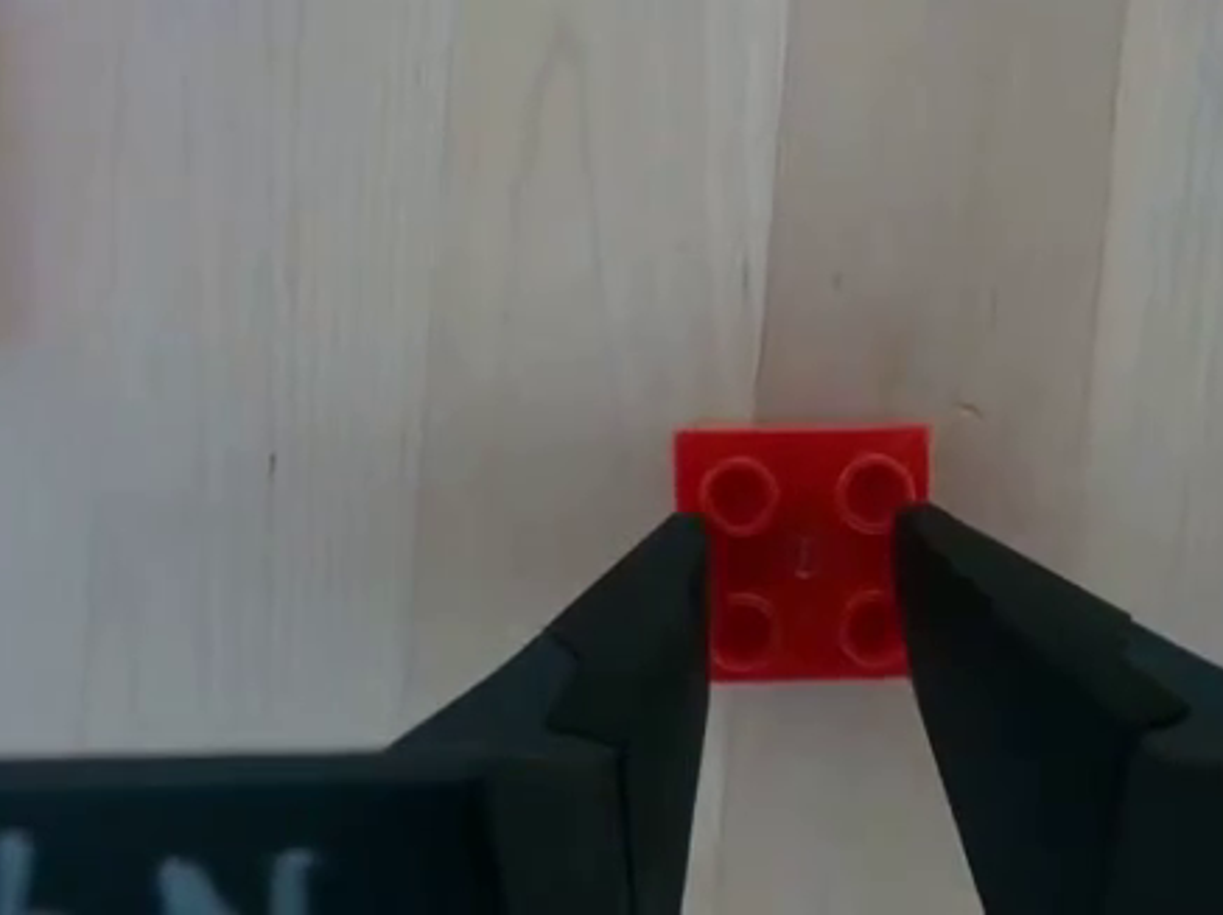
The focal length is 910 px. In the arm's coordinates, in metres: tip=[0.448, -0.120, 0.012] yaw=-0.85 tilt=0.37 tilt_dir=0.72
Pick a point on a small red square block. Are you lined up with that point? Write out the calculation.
Small red square block: pixel (804, 530)
Where the gripper would land: (807, 562)
Gap right in the picture: about -0.001 m
Gap up in the picture: about 0.003 m
Picture right, in the arm's axes = (cos(yaw), sin(yaw)) = (cos(-0.85), sin(-0.85)) = (0.660, -0.751)
Picture up, in the arm's axes = (-sin(yaw), cos(yaw)) = (0.751, 0.660)
Move = gap right * picture right + gap up * picture up = -0.001 * (0.660, -0.751) + 0.003 * (0.751, 0.660) = (0.002, 0.003) m
Goal = tip + move = (0.448, -0.120) + (0.002, 0.003) = (0.450, -0.117) m
Distance to move = sqrt(0.002^2 + 0.003^2) = 0.004 m
Lined up (within 0.02 m)? 0.004 < 0.02, so yes
